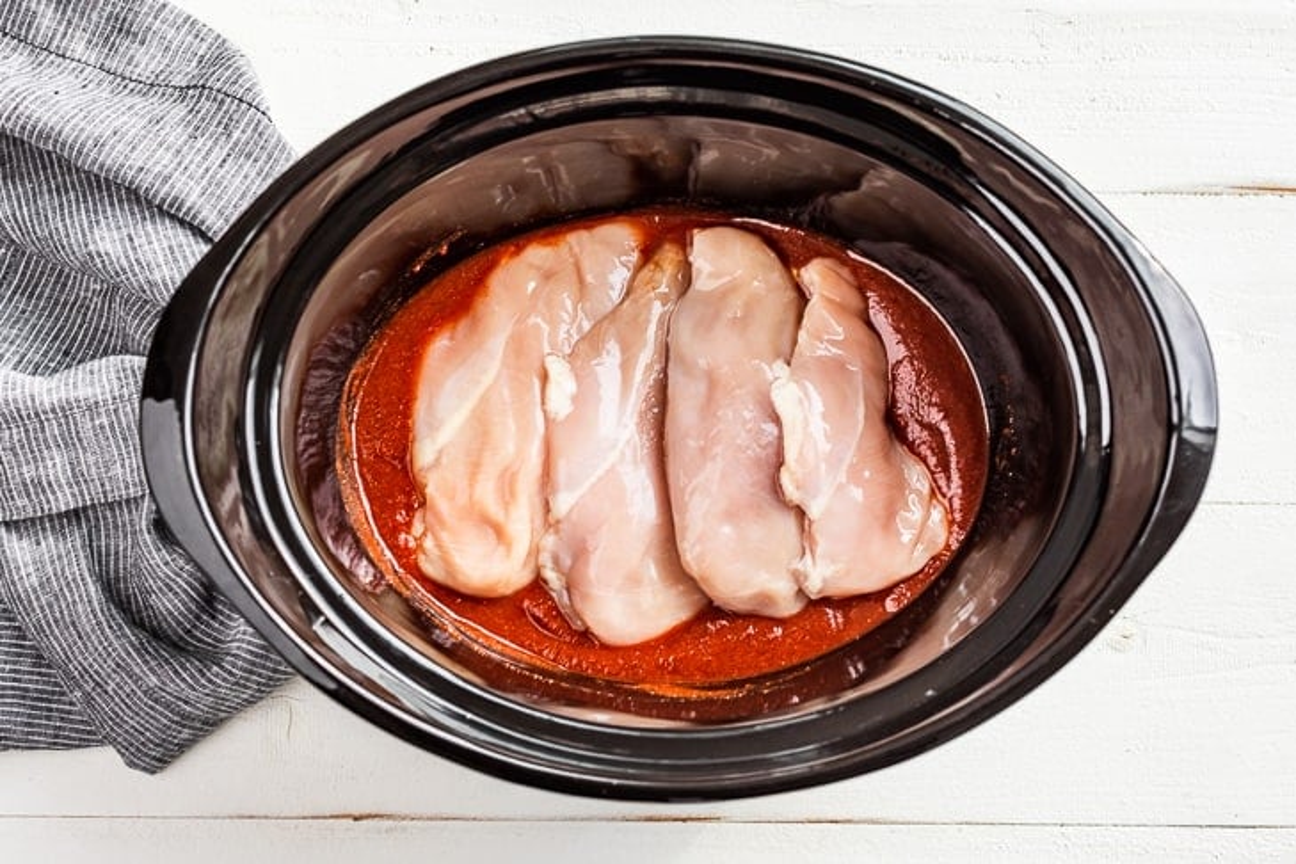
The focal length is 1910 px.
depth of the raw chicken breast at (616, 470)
approx. 70.2 centimetres
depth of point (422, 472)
approx. 70.5 centimetres
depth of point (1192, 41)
approx. 74.8 centimetres
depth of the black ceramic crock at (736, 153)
approx. 68.4 centimetres
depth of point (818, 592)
approx. 69.2 centimetres
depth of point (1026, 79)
approx. 74.3 centimetres
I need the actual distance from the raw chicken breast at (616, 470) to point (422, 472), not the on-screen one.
approx. 7.2 centimetres
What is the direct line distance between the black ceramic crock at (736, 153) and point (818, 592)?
approx. 16.1 centimetres
